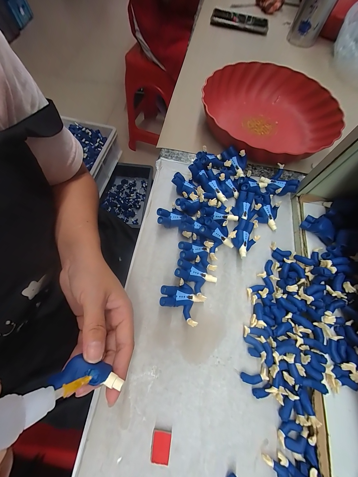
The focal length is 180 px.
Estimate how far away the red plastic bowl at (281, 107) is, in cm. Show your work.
Opposite edges: (204, 112), (343, 113)
Physical span ≈ 26.5 cm
Apparent span = sqrt((343 - 204)^2 + (113 - 112)^2) = 139 px
Distance from the camera = focal length * physical span / apparent span = 180 * 26.5 / 139 = 34.3 cm
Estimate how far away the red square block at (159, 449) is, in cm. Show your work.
Opposite edges: (162, 429), (158, 465)
Physical span ≈ 3.5 cm
Apparent span = sqrt((162 - 158)^2 + (465 - 429)^2) = 36 px
Distance from the camera = focal length * physical span / apparent span = 180 * 3.5 / 36 = 17.5 cm
